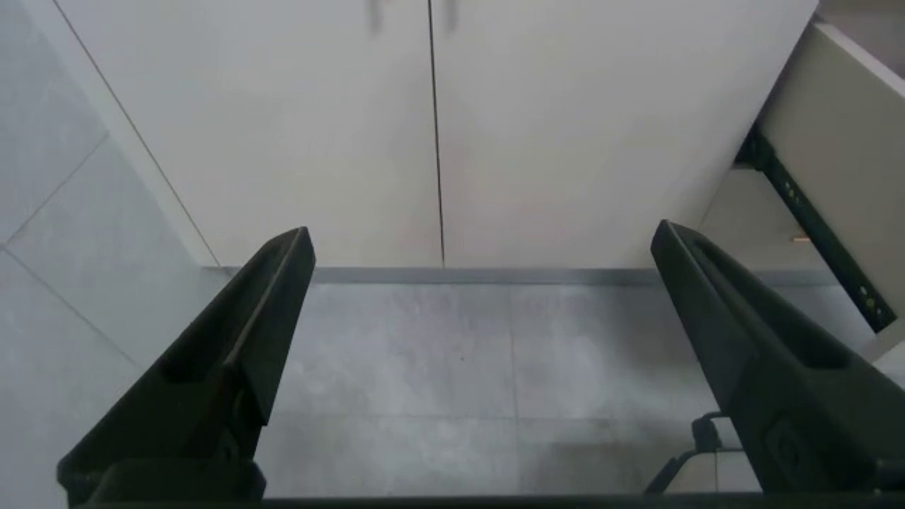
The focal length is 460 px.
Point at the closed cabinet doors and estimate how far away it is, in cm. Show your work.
Position in the image: (423, 127)
Endpoints: (126, 133), (434, 133)
Apparent size = 434 - 126 = 308 px
Actual size ~ 41.4 cm
Depth = focal length * actual size / apparent size = 460 * 41.4 / 308 = 61.8 cm
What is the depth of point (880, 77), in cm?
42.3
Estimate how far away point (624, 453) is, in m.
0.704
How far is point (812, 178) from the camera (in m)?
0.513
